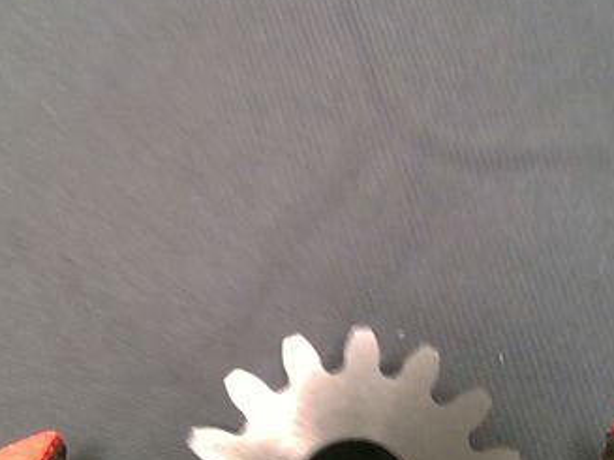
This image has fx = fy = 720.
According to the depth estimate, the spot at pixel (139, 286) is 11.7 centimetres from the camera.
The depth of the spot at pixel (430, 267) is 12.0 centimetres.
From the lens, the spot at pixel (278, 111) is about 12.3 centimetres away.
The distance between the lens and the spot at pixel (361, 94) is 12.4 centimetres.
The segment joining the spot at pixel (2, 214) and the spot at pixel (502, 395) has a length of 8.7 centimetres.
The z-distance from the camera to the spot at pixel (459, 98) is 12.5 centimetres.
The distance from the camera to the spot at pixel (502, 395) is 11.7 centimetres.
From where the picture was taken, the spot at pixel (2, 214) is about 11.7 centimetres away.
